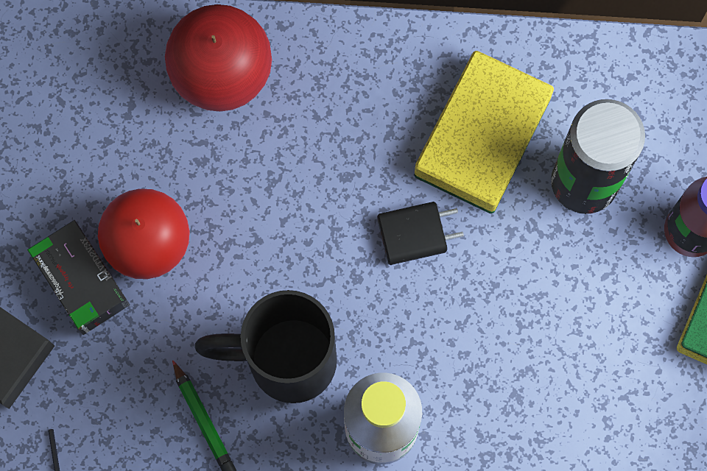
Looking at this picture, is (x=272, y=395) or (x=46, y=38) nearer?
(x=272, y=395)

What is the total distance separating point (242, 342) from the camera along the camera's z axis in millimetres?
1190

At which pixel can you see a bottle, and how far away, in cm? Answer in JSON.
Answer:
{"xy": [382, 418], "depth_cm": 114.3}

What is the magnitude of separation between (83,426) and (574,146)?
0.43m

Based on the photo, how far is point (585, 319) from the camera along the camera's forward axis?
1.30 m

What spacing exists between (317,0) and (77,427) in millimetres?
873

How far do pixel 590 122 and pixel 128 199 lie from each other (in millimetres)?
347

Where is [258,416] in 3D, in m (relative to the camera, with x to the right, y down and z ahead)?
(-0.072, 0.138, 1.285)

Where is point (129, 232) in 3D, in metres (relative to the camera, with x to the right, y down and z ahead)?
(-0.166, -0.002, 1.254)

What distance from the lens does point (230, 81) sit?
50.32 inches

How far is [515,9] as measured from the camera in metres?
2.02

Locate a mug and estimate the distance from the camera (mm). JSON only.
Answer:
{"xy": [281, 346], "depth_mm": 1293}

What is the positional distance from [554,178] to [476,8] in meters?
0.76

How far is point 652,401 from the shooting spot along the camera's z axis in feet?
4.22

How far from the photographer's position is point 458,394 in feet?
4.22

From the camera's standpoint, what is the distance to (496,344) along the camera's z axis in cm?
129.6

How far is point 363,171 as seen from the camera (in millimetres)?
1329

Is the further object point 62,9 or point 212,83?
point 62,9
